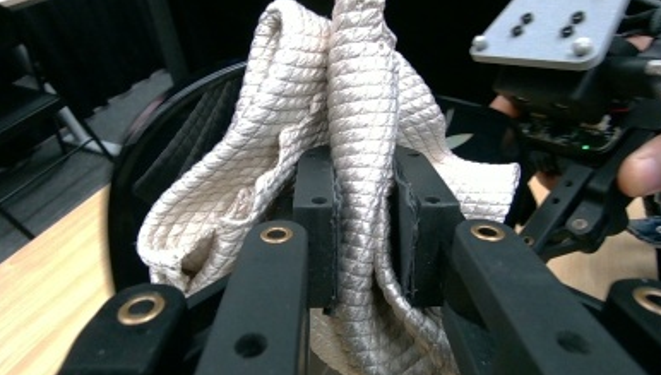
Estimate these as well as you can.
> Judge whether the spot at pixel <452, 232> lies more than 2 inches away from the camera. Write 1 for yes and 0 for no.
1
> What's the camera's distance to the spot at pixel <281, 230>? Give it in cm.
7.5 centimeters
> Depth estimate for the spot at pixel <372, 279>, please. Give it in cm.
9.1 centimeters
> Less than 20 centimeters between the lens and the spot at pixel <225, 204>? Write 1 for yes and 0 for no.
1
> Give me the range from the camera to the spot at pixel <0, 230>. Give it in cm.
145.1 centimeters
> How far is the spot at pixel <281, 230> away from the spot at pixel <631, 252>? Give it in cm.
36.2 centimeters
